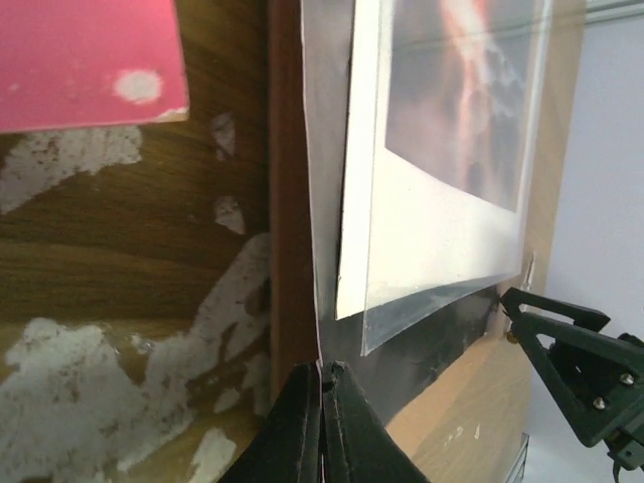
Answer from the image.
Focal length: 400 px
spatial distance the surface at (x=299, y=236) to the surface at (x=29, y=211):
2.5in
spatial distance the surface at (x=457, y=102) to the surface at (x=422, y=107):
1.6in
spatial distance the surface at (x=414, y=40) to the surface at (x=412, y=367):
5.7in
